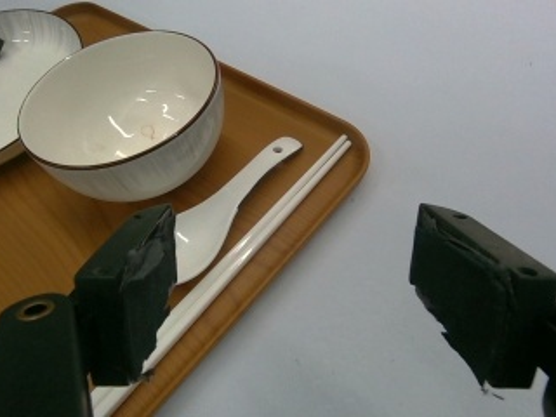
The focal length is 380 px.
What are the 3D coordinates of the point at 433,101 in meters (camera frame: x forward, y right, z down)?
(0.273, 0.111, -0.076)

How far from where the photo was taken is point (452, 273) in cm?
8.2

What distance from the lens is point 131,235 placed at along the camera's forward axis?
3.18 inches

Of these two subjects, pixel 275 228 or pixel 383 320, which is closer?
pixel 383 320

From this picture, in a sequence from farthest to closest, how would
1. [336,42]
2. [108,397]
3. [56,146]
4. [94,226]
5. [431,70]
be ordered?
1. [336,42]
2. [431,70]
3. [94,226]
4. [56,146]
5. [108,397]

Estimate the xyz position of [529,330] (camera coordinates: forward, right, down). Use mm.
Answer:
(69, 45, 22)

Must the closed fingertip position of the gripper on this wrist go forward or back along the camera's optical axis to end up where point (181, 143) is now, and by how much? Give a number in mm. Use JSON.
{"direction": "forward", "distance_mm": 75}

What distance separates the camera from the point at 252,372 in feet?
0.605

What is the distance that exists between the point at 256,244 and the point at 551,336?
160 millimetres

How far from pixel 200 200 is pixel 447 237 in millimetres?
177

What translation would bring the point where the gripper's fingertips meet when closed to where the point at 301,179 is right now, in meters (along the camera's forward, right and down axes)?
(0.121, 0.010, -0.024)

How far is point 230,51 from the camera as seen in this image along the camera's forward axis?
333 mm

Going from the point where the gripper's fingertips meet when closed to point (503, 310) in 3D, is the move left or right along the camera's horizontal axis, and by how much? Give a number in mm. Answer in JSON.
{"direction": "right", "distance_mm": 36}

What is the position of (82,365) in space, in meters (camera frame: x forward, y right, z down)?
(0.053, -0.028, 0.023)

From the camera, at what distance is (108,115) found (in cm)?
24.8

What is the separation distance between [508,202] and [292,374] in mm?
156

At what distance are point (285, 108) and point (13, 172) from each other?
0.208 m

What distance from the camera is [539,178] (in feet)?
0.750

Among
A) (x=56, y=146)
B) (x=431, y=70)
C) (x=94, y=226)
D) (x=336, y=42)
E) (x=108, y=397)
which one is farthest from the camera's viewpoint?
(x=336, y=42)

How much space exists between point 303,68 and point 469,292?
0.267 metres

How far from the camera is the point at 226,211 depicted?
21.9 cm

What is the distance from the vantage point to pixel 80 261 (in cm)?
22.4

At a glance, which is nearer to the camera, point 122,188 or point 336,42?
point 122,188

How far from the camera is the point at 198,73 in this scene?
0.233 metres

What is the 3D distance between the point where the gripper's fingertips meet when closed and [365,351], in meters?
0.104

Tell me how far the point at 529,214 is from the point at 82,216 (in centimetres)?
27.1

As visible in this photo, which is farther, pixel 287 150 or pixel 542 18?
pixel 542 18
